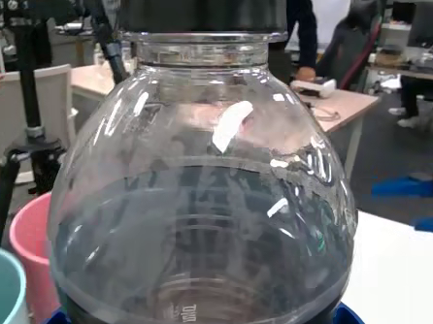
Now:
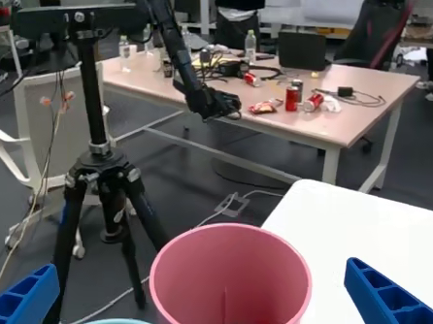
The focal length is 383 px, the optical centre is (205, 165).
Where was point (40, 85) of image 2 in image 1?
[7, 82]
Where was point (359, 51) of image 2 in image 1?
[330, 73]
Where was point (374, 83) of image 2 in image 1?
[334, 101]
